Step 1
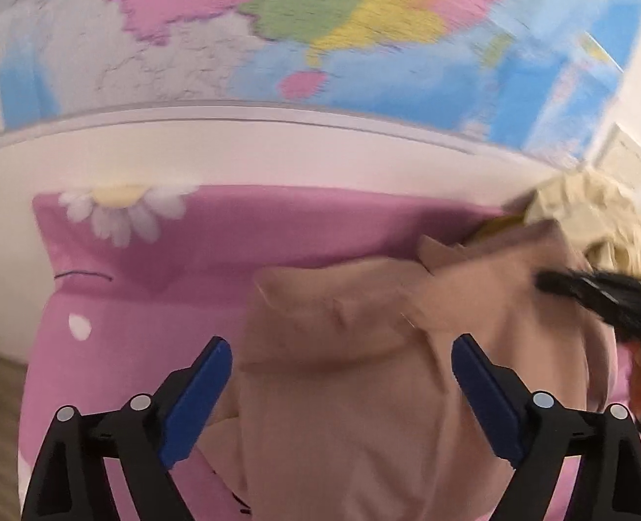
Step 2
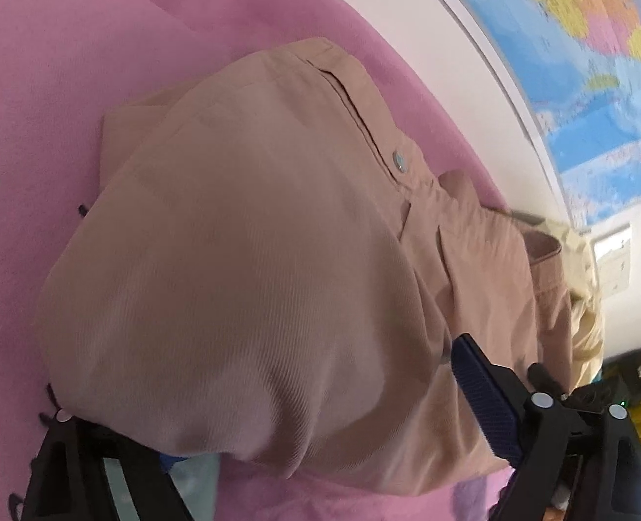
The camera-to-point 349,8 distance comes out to 20 centimetres.
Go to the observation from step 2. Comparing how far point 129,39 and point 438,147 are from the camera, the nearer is point 129,39.
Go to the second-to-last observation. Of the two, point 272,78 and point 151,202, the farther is point 151,202.
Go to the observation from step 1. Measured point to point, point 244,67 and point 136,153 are 13 centimetres apart.
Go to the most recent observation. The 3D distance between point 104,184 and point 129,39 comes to 11 centimetres.
